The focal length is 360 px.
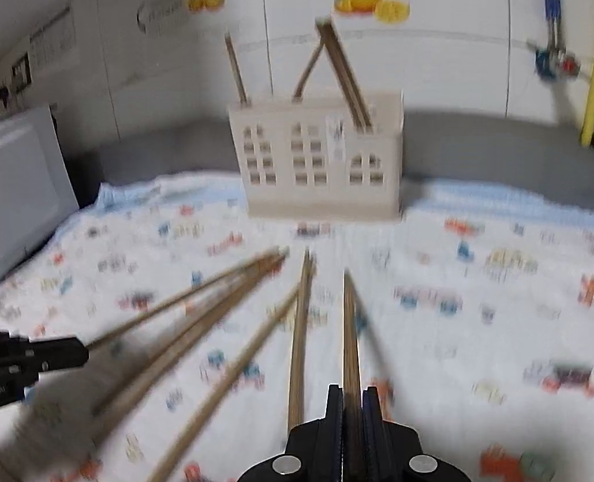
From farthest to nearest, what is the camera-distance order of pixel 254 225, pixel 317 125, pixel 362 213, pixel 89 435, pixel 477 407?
pixel 254 225
pixel 362 213
pixel 317 125
pixel 89 435
pixel 477 407

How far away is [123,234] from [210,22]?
0.349 metres

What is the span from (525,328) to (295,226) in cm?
27.0

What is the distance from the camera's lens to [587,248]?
0.304 meters

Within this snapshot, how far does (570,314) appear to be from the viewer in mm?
226

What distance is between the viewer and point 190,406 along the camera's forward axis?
215 millimetres

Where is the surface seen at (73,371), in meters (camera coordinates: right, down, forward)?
(-0.207, 0.103, 0.258)

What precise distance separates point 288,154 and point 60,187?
1.642 feet

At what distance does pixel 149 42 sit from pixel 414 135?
0.467 m

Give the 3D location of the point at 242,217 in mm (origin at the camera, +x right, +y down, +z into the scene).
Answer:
(-72, -32, 462)

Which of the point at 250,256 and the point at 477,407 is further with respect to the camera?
the point at 250,256

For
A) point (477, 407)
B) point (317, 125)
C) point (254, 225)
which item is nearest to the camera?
point (477, 407)

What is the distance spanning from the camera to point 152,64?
0.530 metres

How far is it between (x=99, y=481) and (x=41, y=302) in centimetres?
30.1

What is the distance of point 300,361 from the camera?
0.233 m

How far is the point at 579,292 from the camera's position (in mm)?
246

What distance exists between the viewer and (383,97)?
38.1 centimetres

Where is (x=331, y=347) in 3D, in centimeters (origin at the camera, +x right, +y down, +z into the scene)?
(2.4, 7.5, 24.2)

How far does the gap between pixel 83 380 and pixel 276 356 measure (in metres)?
0.174

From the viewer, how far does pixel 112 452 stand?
0.605ft

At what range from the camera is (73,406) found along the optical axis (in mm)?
223

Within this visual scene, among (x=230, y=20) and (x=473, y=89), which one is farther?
(x=230, y=20)
